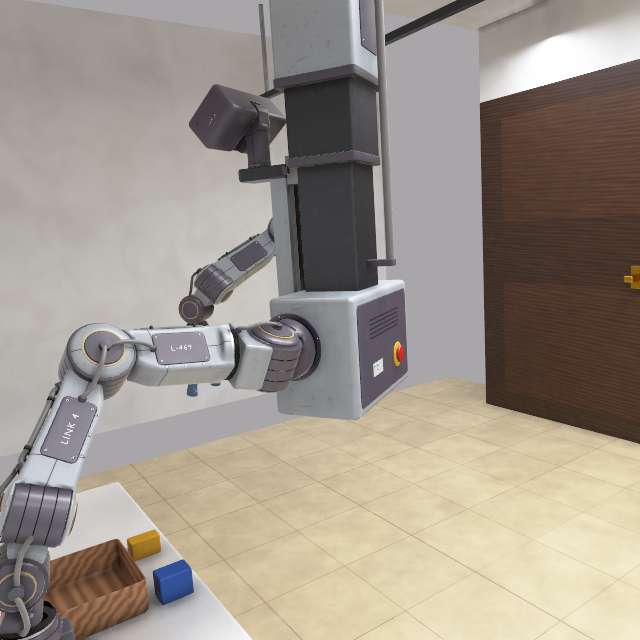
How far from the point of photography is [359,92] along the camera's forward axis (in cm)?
98.8

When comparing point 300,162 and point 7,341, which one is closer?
point 300,162

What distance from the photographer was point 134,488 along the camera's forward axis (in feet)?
11.558

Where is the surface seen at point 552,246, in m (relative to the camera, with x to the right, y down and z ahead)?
(1.612, -0.510, 4.007)

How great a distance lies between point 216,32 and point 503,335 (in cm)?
342.7

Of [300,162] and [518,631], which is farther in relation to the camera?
[518,631]

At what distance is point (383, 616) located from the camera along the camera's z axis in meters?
2.220

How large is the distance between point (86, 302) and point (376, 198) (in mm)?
3028

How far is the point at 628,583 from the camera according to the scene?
2321 mm

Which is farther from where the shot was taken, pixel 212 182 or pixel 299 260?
pixel 212 182

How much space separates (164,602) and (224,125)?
33.49 inches

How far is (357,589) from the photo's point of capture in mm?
2396

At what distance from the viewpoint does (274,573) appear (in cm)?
254.7

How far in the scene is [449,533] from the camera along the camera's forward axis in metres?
2.781

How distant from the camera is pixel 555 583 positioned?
2.351 meters

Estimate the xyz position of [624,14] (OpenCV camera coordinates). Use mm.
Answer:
(1890, -1896, 3585)

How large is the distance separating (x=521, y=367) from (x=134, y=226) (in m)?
3.205

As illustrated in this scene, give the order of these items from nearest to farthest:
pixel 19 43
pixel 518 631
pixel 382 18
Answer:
pixel 382 18, pixel 518 631, pixel 19 43

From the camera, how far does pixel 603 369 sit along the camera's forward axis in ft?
12.532

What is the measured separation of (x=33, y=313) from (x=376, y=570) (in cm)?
313.7

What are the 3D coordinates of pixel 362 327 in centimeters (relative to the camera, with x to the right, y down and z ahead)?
(7.1, 1.3, 96.5)

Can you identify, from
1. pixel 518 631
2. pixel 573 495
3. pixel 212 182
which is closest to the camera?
pixel 518 631

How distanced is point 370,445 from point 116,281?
2.353m
